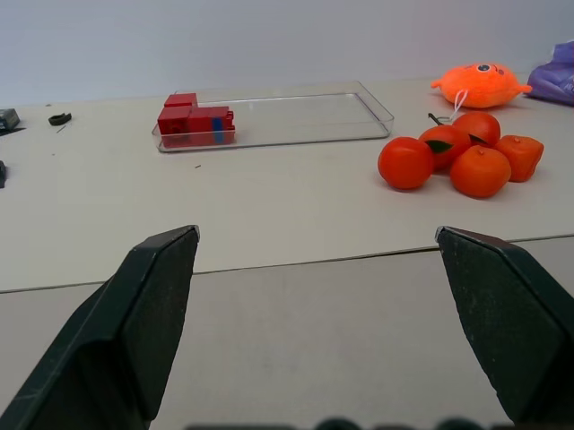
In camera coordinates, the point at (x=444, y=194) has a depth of 26.9cm.
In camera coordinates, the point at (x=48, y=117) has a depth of 48.1cm.
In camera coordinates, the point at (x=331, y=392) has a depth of 14.3cm.
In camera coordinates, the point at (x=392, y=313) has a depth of 17.5cm.
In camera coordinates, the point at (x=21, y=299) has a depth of 19.1cm.
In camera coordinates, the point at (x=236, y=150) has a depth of 35.9cm.
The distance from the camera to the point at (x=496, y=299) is 7.5cm.
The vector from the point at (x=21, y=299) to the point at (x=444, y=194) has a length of 28.2cm.
